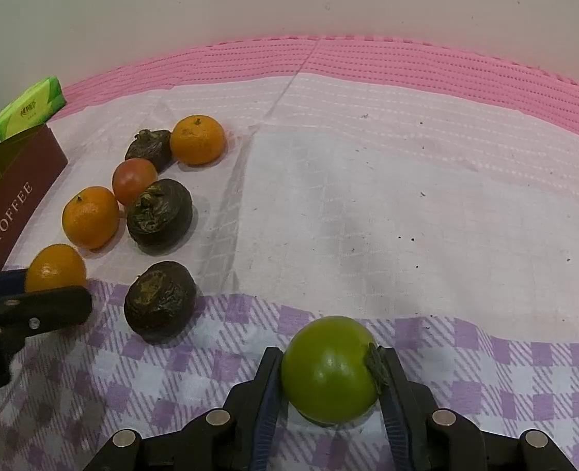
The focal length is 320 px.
What distance separates the pink mat at <377, 60> from the camera? Reply in plain English. Roughly 12.5 inches from the viewpoint.
What distance separates the spot at <288, 303> from the camera? Reply in plain English. Roughly 5.4 inches from the viewpoint.
What distance separates the green fruit at <328, 370> from the camera? Reply in plain English. Roughly 3.5 inches from the viewpoint.
What distance separates the spot at <269, 354> from the camera? Reply in plain English. Roughly 4.1 inches from the viewpoint.
What distance separates the spot at <343, 383> from the camera? Reply in plain English. Roughly 3.4 inches from the viewpoint.
What distance separates the spot at <286, 69> from the camera? Reply in plain English. Roughly 12.2 inches from the viewpoint.
Quick one: depth of the spot at <198, 45>? Reply in plain English. 16.4 inches.
